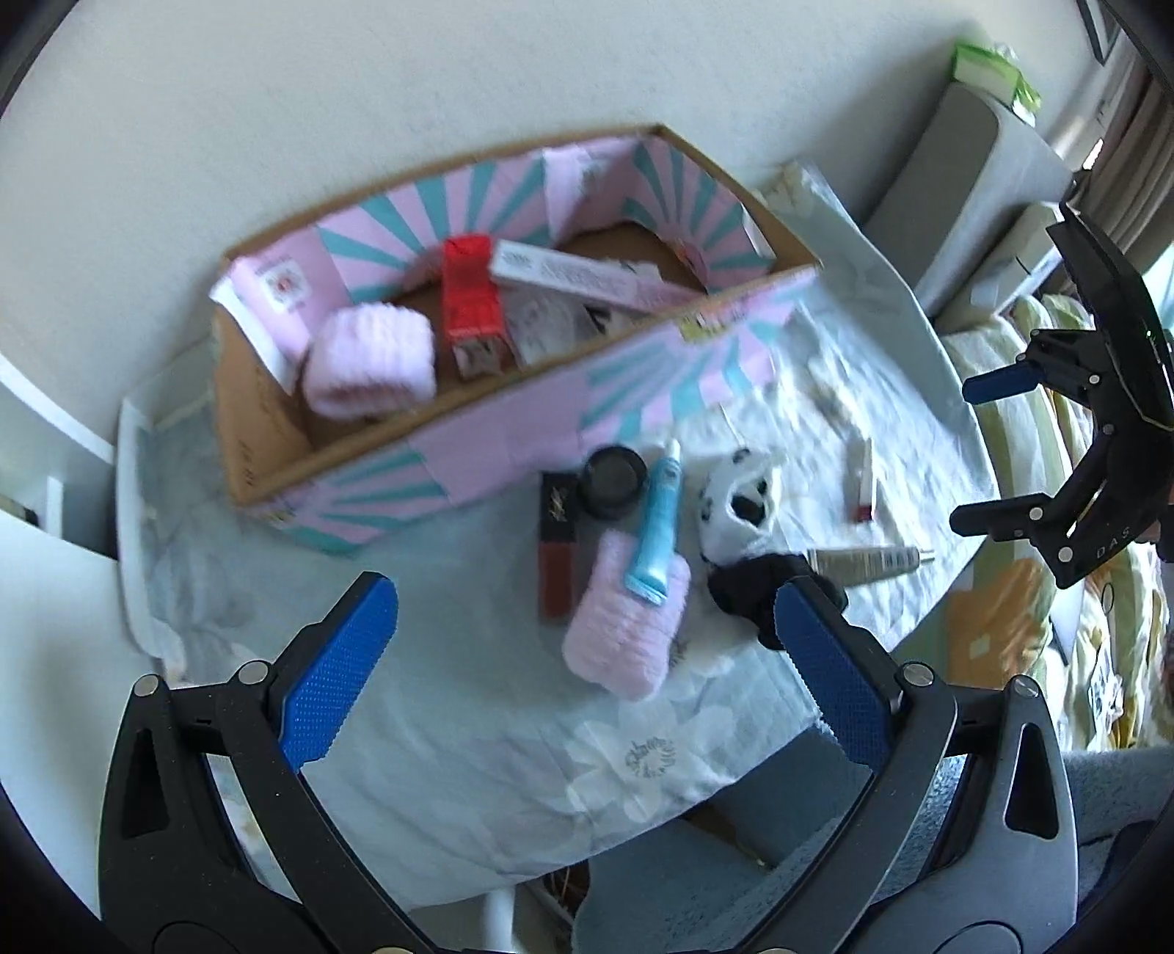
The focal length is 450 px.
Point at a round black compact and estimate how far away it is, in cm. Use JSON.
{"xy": [613, 481], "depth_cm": 24.7}
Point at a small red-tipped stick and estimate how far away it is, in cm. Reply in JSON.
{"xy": [866, 491], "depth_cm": 27.9}
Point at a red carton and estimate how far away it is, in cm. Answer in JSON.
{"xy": [470, 301], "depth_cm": 24.2}
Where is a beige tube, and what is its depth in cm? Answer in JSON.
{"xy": [866, 562], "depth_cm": 26.2}
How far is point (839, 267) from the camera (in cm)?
34.4
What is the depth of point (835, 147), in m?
0.319
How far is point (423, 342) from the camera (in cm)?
22.9
